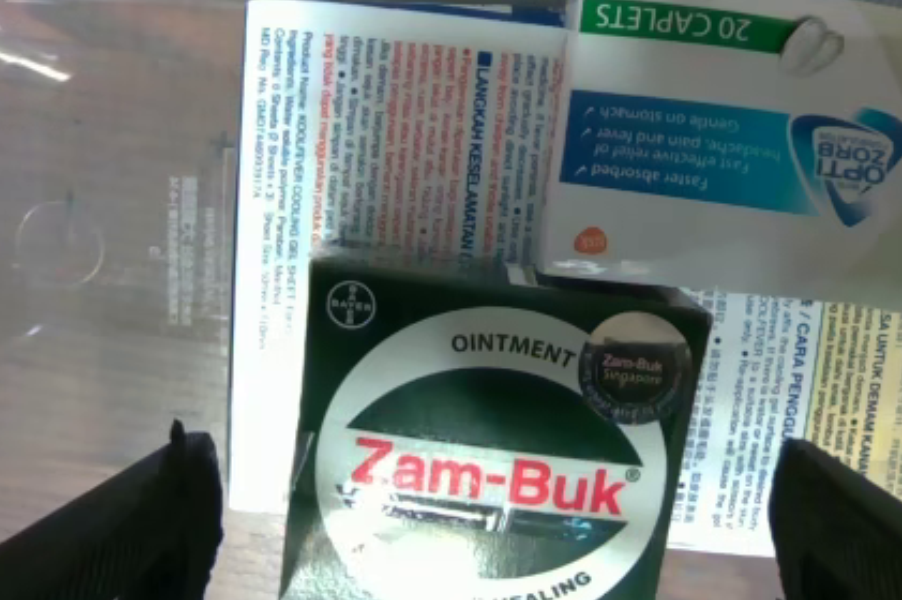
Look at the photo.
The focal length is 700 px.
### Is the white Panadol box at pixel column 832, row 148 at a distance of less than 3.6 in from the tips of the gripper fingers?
yes

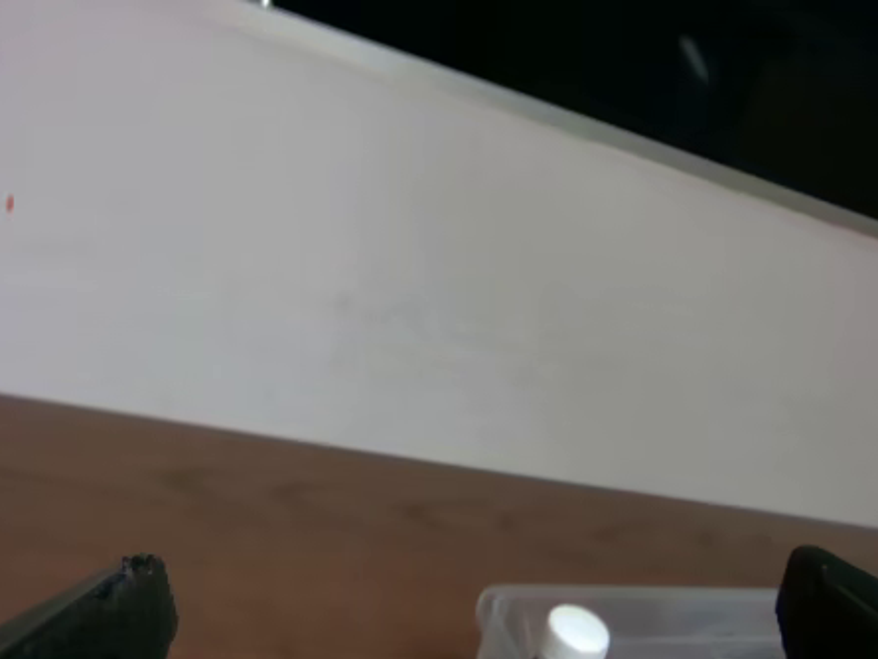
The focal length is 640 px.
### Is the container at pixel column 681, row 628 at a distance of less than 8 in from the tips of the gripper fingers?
no

